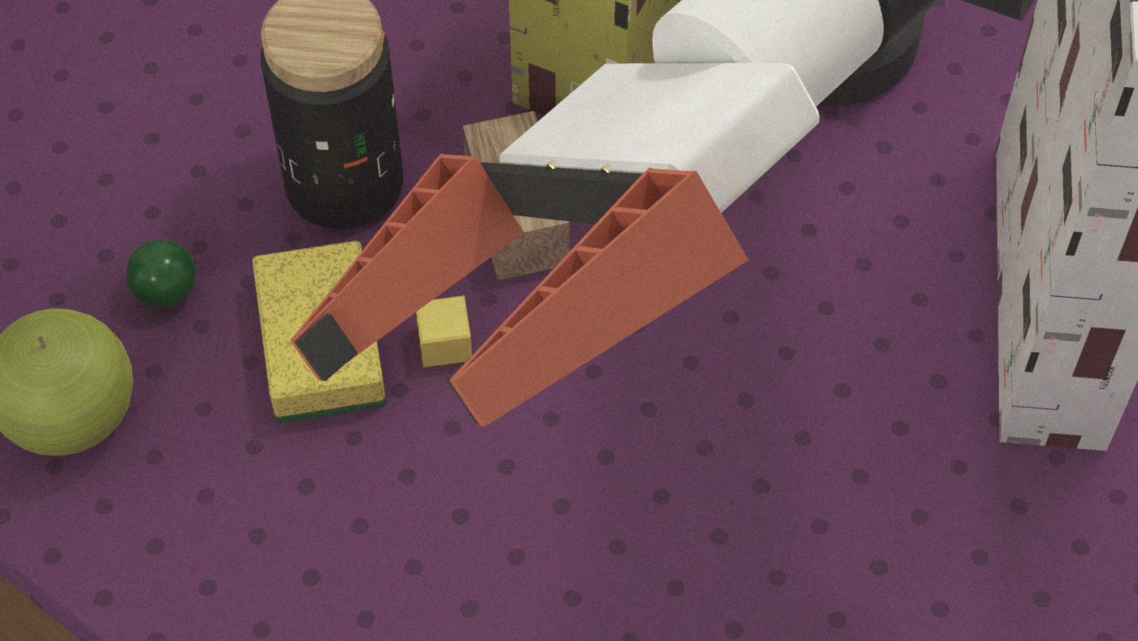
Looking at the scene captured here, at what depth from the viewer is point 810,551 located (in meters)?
1.056

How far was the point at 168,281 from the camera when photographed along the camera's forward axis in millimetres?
1105

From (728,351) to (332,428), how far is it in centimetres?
20.9

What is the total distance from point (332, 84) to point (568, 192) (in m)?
0.357

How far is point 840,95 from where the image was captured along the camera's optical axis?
3.905ft

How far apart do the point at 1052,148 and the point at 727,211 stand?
0.216m

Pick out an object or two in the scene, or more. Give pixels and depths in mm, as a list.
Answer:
- cube (444, 332): 1093 mm
- jar (332, 110): 1064 mm

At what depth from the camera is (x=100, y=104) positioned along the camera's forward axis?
1203mm

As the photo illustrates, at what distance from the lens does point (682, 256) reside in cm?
65.0

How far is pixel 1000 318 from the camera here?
1.120 m

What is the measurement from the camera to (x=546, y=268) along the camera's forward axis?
114.3cm

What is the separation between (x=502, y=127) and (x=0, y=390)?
0.296 metres

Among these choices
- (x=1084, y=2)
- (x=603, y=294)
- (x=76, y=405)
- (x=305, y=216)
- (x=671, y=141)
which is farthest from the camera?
(x=305, y=216)

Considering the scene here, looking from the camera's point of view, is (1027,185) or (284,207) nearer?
(1027,185)

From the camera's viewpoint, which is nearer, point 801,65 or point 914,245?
point 801,65

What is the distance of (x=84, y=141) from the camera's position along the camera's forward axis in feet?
3.903

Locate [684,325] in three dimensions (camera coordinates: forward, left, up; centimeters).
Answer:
(112.6, -6.0, -0.3)

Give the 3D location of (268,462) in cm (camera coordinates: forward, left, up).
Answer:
(108.3, 15.2, -7.2)
